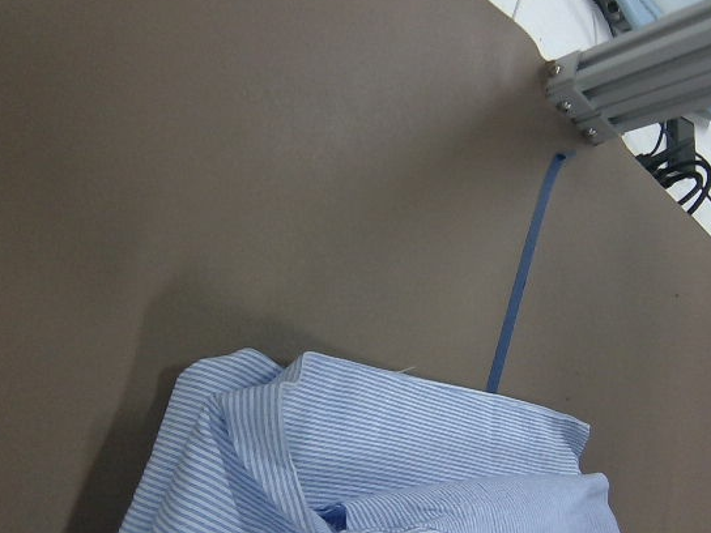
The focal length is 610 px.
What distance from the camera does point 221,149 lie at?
286 millimetres

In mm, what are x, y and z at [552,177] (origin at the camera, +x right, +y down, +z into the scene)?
(138, -63, 432)

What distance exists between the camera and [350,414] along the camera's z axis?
305mm

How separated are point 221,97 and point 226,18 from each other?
40 millimetres

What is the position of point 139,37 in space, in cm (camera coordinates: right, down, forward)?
(-9.5, -10.1, 26.9)

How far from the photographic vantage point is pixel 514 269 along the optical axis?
0.398 meters

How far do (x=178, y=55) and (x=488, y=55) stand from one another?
21.5cm

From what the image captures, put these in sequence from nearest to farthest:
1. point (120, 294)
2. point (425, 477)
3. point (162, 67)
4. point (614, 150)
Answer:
point (120, 294)
point (162, 67)
point (425, 477)
point (614, 150)

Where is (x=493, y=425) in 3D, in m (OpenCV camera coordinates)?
(0.083, 0.096, 0.366)

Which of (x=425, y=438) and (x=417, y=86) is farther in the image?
(x=417, y=86)

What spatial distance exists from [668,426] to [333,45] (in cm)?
39.5

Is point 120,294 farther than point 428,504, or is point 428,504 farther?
point 428,504

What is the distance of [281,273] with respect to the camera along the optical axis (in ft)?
0.973

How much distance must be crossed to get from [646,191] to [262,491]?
0.417 metres

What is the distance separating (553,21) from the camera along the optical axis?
63.6 centimetres

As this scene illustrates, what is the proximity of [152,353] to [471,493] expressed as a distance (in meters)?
0.185

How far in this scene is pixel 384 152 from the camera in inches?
13.57

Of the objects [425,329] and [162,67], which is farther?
[425,329]

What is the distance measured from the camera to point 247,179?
0.292m

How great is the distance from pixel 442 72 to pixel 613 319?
0.227 m

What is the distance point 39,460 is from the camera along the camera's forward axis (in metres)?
0.225

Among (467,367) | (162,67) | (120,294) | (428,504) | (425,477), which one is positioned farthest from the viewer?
(467,367)

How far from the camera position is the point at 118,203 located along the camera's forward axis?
0.255 metres
